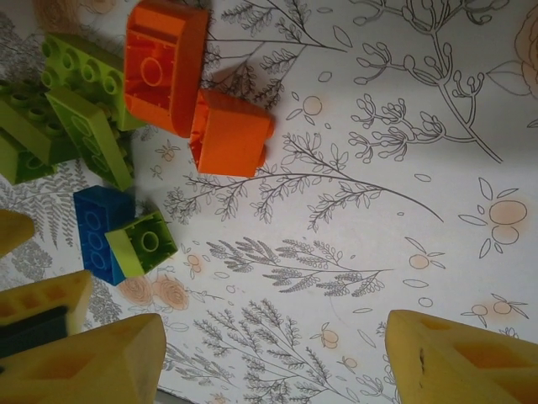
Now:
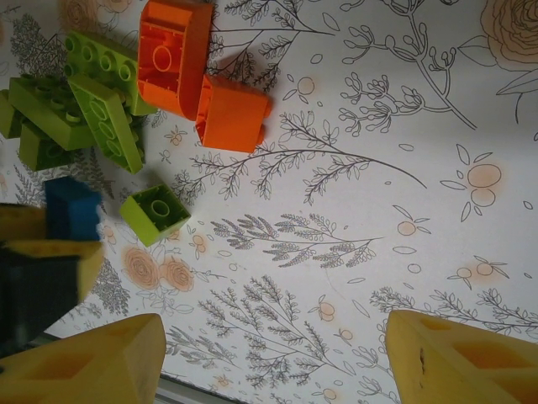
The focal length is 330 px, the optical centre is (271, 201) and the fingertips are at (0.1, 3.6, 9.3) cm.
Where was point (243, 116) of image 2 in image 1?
[243, 138]
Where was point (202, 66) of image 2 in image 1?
[196, 79]
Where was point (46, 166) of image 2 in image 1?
[27, 178]
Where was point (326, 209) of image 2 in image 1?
[332, 237]
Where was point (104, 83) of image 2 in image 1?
[87, 97]
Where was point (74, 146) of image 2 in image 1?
[55, 160]
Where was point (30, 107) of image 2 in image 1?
[6, 117]
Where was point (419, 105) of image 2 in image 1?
[440, 134]
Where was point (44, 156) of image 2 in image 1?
[25, 168]
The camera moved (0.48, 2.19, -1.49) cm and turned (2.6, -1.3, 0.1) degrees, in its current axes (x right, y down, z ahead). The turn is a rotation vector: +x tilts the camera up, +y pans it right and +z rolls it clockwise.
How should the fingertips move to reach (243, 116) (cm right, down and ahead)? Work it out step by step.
Match in image 1: (243, 138)
Lens distortion: small
Without the rotation = (243, 138) rotated by (-2.6, 1.3, -0.1) degrees = (251, 154)
Parallax in y = 154 - 116 = 38 px
Pixels from centre = 154 - 201 = -47 px
Depth = (focal length × move down - pixels from centre × move ahead) / parallax = (330 × 2.19 - (-47) × (-1.49)) / 38 = (722.7 - 70.03) / 38 = 652.67 / 38 = 17.2 cm
Right of the camera = (x - centre x) × depth / focal length = (243 - 271) × 17.2 / 330 = -1.5 cm
Down from the camera = (y - centre y) × depth / focal length = (116 - 201) × 17.2 / 330 = -4.4 cm
Offset = (right, down, depth) - fingertips = (-1.5, -4.4, 17.2) - (0.1, 3.6, 9.3) = (-1.6, -8.0, 7.9) cm
Would closing now pinch that exact spot? no
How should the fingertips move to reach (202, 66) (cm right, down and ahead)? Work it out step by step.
Match in image 1: (196, 79)
Lens distortion: small
Without the rotation = (196, 79) rotated by (-2.6, 1.3, -0.1) degrees = (205, 96)
Parallax in y = 96 - 66 = 30 px
Pixels from centre = 96 - 201 = -105 px
Depth = (focal length × move down - pixels from centre × move ahead) / parallax = (330 × 2.19 - (-105) × (-1.49)) / 30 = (722.7 - 156.45) / 30 = 566.25 / 30 = 18.9 cm
Right of the camera = (x - centre x) × depth / focal length = (202 - 271) × 18.9 / 330 = -4.0 cm
Down from the camera = (y - centre y) × depth / focal length = (66 - 201) × 18.9 / 330 = -7.7 cm
Offset = (right, down, depth) - fingertips = (-4.0, -7.7, 18.9) - (0.1, 3.6, 9.3) = (-4.1, -11.3, 9.6) cm
Would closing now pinch that exact spot? no
